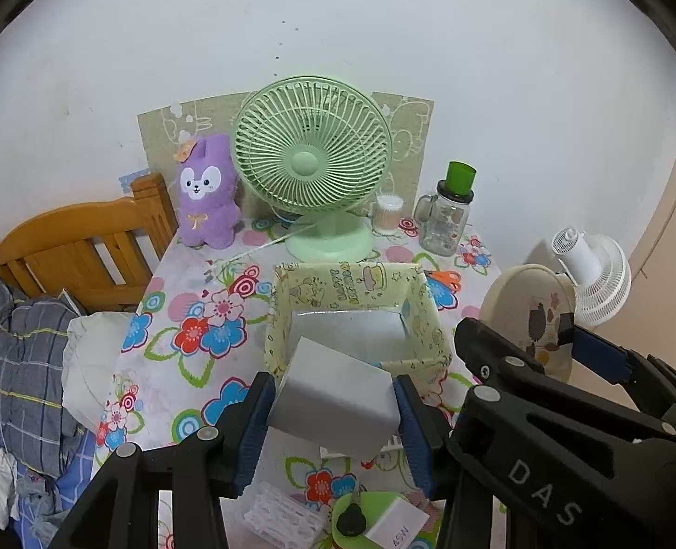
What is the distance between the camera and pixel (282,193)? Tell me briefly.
The range from the camera to pixel (282,193) is 15.4 in.

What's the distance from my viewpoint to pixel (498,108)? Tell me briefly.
The depth of pixel (498,108) is 18.8 in.

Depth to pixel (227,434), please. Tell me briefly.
In this image, the depth of pixel (227,434) is roughly 2.6 in.

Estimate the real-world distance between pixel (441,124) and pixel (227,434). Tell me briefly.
The actual distance between pixel (441,124) and pixel (227,434) is close to 24.7 in.

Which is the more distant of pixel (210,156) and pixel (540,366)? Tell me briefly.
Given pixel (210,156) and pixel (540,366), the farther one from the lens is pixel (210,156).

